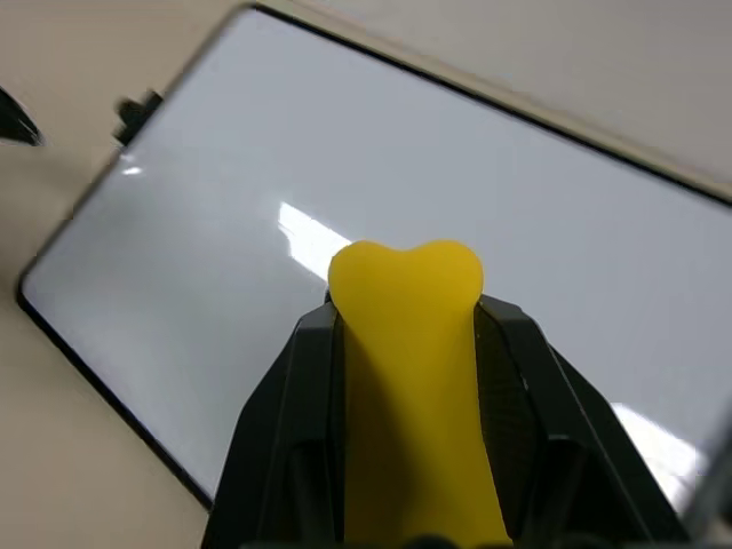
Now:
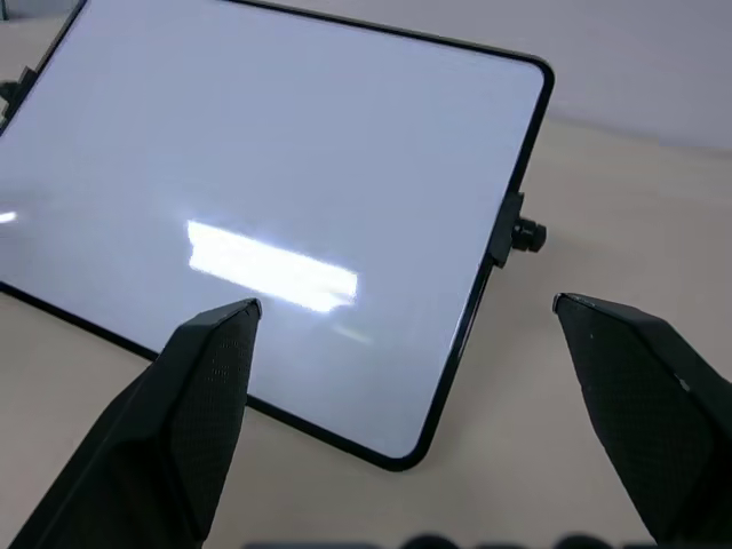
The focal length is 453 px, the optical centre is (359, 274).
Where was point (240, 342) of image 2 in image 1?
on the gripper
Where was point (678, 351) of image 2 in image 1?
on the gripper
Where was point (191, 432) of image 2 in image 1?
on the gripper
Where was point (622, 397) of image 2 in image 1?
on the gripper
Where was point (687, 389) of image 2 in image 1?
on the gripper
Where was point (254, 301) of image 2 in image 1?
on the gripper
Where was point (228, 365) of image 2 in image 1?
on the gripper
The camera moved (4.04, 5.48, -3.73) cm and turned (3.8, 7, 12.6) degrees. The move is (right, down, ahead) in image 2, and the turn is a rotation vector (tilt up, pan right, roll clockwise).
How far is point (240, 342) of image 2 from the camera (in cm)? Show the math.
Same point in image 1: it moves with the camera, so can't triangulate
Depth ≈ 9.1 cm
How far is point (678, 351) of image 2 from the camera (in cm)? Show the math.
Same point in image 1: it moves with the camera, so can't triangulate
Depth ≈ 7.1 cm
